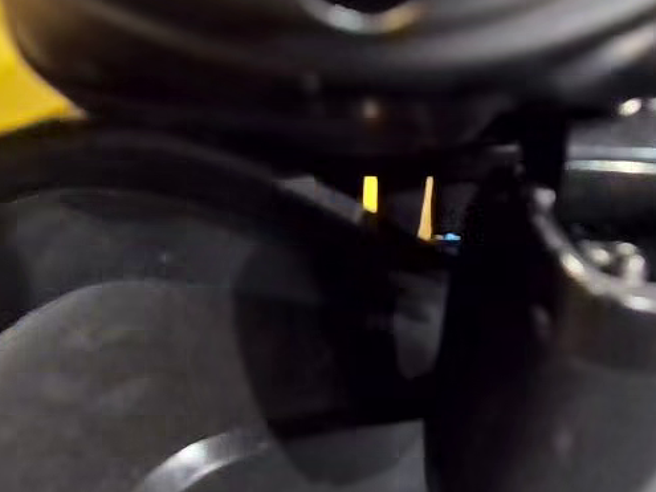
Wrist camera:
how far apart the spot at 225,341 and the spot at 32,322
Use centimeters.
approx. 3.3 cm
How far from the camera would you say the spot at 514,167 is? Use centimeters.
approx. 5.0 cm
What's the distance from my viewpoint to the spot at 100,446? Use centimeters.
approx. 7.7 cm
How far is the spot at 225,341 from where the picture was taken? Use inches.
approx. 3.3 in
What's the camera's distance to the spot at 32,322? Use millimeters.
approx. 77 mm
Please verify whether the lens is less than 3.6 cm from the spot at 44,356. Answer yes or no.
no
